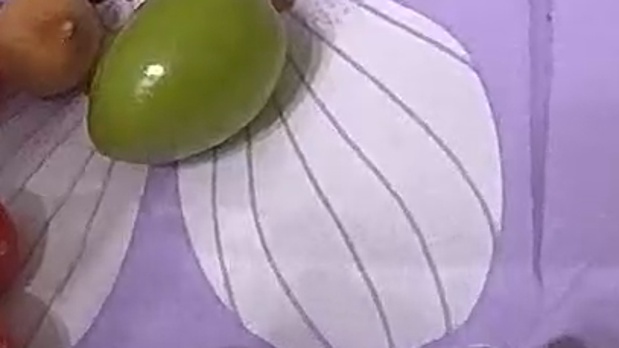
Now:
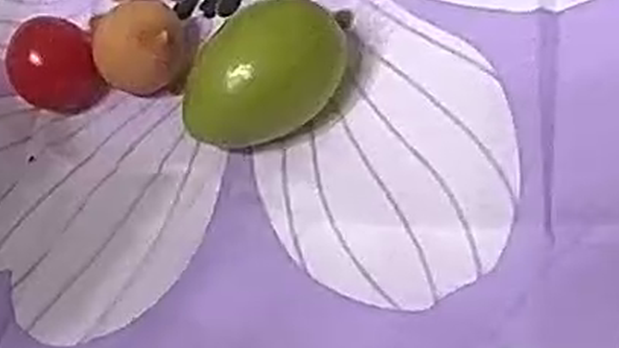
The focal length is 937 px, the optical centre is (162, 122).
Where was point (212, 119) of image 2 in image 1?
[122, 129]
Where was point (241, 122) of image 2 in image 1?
[159, 131]
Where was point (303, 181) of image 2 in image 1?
[236, 203]
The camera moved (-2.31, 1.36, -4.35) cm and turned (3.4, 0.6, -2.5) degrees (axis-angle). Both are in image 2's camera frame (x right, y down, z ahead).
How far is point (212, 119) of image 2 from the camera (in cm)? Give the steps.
Match in image 1: (122, 129)
Lens distortion: small
With the camera's turn undone = (122, 129) rotated by (-3.4, -0.6, 2.5) degrees = (111, 183)
Parallax in x = 111 - 212 = -101 px
Pixels from centre = 111 - 162 = -51 px
Depth = (focal length * move right - pixels from centre * move ahead) / parallax = (937 * (-2.31) - (-51) * (-4.35)) / (-101) = (-2164.47 - 221.85) / (-101) = -2386.32 / (-101) = 23.6 cm
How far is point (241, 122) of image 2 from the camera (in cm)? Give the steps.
Match in image 1: (159, 131)
Lens distortion: small
With the camera's turn undone = (159, 131) rotated by (-3.4, -0.6, 2.5) degrees = (148, 186)
Parallax in x = 148 - 241 = -93 px
Pixels from centre = 148 - 162 = -14 px
Depth = (focal length * move right - pixels from centre * move ahead) / parallax = (937 * (-2.31) - (-14) * (-4.35)) / (-93) = (-2164.47 - 60.9) / (-93) = -2225.37 / (-93) = 23.9 cm
